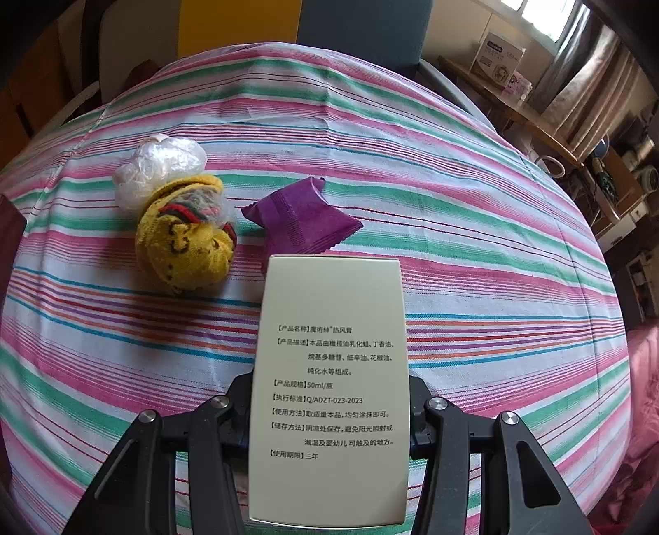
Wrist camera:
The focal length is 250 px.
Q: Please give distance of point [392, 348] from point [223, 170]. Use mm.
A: 178 mm
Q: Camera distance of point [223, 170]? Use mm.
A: 172 mm
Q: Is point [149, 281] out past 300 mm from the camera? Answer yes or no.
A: no
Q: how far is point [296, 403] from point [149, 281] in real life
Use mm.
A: 121 mm
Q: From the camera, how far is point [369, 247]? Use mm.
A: 162 mm
